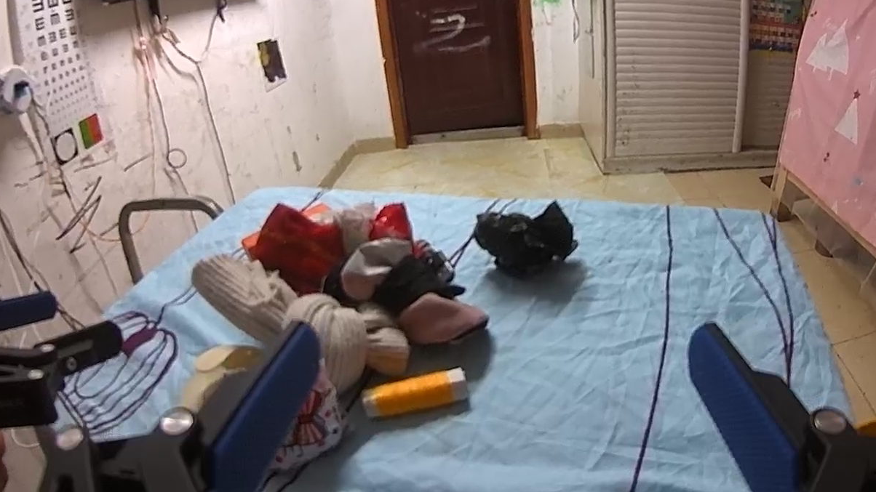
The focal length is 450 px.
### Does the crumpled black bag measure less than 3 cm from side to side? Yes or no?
no

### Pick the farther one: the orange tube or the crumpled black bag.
As for the orange tube and the crumpled black bag, the farther away is the crumpled black bag.

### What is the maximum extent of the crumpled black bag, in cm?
The estimate for the length of the crumpled black bag is 7.0 cm.

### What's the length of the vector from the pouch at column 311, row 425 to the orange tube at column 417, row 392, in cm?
Measured in 3D, the distance from the pouch to the orange tube is 6.0 cm.

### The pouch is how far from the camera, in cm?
Judging by eye, the pouch is 18.7 cm from the camera.

